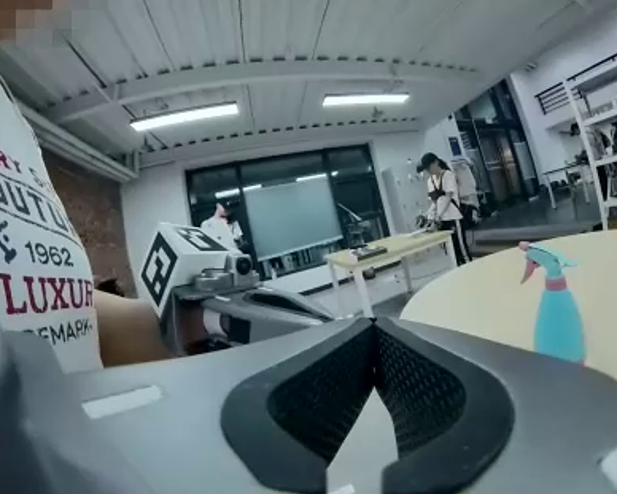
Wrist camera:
How far is the spot at pixel column 385, row 291 from where the picture was taken? Tell me briefly. Roughly 3.26m.
From where this photo was taken, how far away is the bottle? Answer in a sentence. Its depth is about 0.24m.
